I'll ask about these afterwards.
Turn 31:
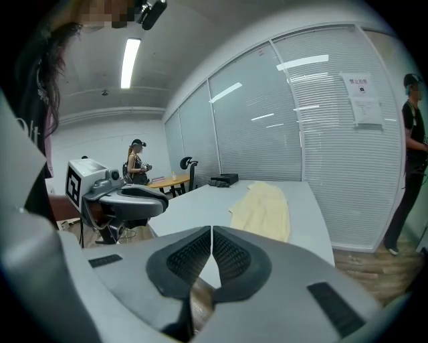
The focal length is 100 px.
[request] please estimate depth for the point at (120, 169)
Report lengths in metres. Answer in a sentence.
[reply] The point at (120, 169) appears at a camera distance of 2.24m.
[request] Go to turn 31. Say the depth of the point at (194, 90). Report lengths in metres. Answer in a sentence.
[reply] The depth at the point at (194, 90) is 1.56m.
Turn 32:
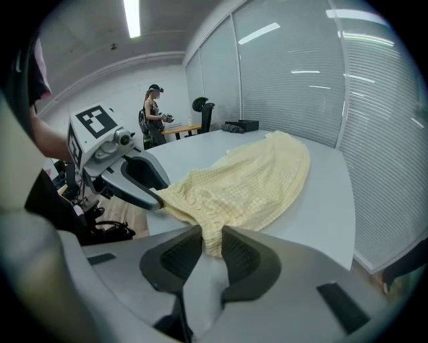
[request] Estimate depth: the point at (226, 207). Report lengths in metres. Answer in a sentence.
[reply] Along the camera's viewing axis, the point at (226, 207) is 0.14m out.
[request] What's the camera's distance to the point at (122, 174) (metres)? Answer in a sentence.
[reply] In camera coordinates, the point at (122, 174) has a depth of 0.12m.
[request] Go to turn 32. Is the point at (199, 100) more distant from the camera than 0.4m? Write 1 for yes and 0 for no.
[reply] 1
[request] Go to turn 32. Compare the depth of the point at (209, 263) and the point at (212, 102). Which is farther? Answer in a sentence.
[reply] Of the two, the point at (209, 263) and the point at (212, 102), the farther is the point at (212, 102).
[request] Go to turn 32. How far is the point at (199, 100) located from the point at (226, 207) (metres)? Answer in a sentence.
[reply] The distance separating the point at (199, 100) and the point at (226, 207) is roughly 1.18m.
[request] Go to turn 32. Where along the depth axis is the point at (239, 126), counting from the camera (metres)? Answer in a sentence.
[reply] From where the picture was taken, the point at (239, 126) is about 0.79m away.
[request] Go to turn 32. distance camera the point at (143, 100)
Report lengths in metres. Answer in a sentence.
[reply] The point at (143, 100) appears at a camera distance of 2.10m.
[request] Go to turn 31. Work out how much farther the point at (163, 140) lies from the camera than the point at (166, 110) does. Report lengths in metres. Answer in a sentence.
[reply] The point at (163, 140) is more remote from the camera than the point at (166, 110) by 0.39m.
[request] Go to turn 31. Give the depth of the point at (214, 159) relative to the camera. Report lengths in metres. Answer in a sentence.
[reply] The point at (214, 159) lies at roughly 1.62m from the camera.
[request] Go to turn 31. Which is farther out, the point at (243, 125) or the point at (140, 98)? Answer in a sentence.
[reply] Of the pair the point at (243, 125) and the point at (140, 98), the one farther out is the point at (140, 98).
